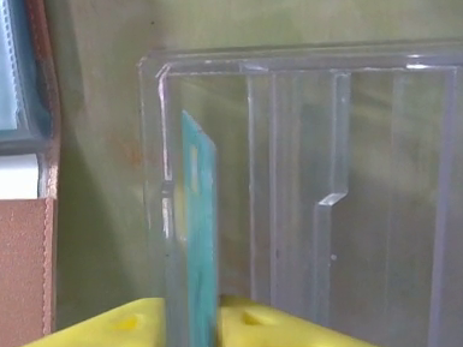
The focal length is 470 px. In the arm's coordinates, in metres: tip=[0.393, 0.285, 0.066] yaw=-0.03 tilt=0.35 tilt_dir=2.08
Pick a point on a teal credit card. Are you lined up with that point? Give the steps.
Teal credit card: pixel (208, 297)
Spot straight below the gripper: (219, 232)
Gap right in the picture ≈ 0.005 m (measured in the arm's xy plane; from this camera angle, the point appears left of the landing spot)
Gap up in the picture ≈ 0.010 m (measured in the arm's xy plane; from this camera angle, the point appears below the landing spot)
Picture right, in the arm's axes = (cos(yaw), sin(yaw)) = (cos(-0.03), sin(-0.03)) = (1.000, -0.030)
Picture up, in the arm's axes = (-sin(yaw), cos(yaw)) = (0.030, 1.000)
Move = gap right × picture right + gap up × picture up = 0.005 × (1.000, -0.030) + 0.010 × (0.030, 1.000) = (0.005, 0.010) m
Goal = tip + move = (0.393, 0.285) + (0.005, 0.010) = (0.398, 0.295) m
Distance to move = √(0.005² + 0.010²) = 0.011 m
Lined up (within 0.02 m)? 0.011 < 0.02, so yes
